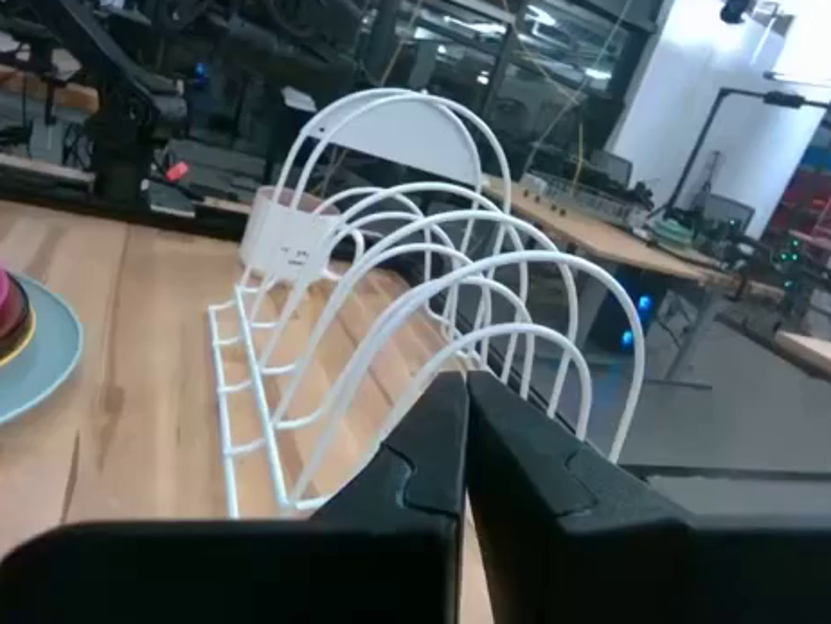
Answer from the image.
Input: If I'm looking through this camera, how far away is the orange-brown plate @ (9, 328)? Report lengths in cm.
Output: 35.7
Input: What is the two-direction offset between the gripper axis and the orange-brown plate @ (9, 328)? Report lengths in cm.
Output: left by 26.4, down by 8.8
